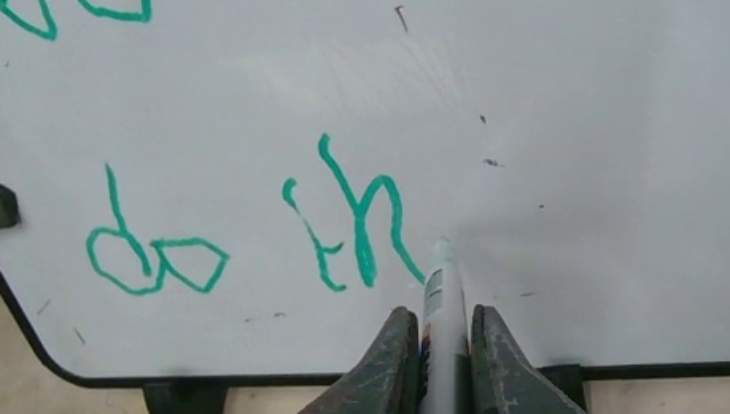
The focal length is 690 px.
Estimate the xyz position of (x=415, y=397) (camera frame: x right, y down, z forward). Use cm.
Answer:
(0.8, 3.0, 10.7)

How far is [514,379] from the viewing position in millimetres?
98

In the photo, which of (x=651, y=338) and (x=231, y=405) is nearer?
(x=651, y=338)

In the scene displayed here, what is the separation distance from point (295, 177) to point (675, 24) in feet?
0.412

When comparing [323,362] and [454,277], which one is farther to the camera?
[323,362]

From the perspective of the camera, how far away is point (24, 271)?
29.2 centimetres

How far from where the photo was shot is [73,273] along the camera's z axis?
0.933ft

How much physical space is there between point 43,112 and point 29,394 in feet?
0.516

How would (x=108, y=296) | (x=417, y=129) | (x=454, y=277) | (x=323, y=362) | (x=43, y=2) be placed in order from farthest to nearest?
1. (x=108, y=296)
2. (x=323, y=362)
3. (x=43, y=2)
4. (x=417, y=129)
5. (x=454, y=277)

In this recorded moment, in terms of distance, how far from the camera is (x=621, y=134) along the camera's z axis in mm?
189

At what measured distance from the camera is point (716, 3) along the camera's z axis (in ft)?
0.546

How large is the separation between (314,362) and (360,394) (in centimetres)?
17.2

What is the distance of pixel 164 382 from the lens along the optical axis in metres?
0.285

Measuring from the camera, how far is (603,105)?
188 millimetres

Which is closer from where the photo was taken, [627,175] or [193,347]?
[627,175]

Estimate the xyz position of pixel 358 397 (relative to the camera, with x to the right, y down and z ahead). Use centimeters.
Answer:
(-0.1, 2.6, 9.4)

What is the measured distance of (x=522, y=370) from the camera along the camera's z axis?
0.102 metres

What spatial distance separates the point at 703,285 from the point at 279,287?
145 millimetres

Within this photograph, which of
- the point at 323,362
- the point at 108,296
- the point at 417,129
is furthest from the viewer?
the point at 108,296

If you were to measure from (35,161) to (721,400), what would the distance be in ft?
0.848

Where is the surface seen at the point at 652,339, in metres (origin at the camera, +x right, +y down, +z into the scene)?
(0.094, 0.044, 0.213)

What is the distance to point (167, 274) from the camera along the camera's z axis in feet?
0.880

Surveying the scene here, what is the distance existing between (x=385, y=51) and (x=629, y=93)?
71 mm
